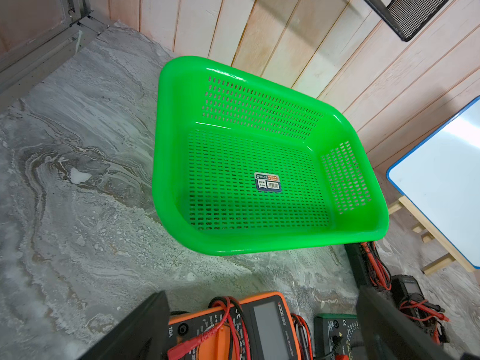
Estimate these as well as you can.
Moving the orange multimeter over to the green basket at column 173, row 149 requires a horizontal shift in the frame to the left.
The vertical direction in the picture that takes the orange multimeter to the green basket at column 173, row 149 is up.
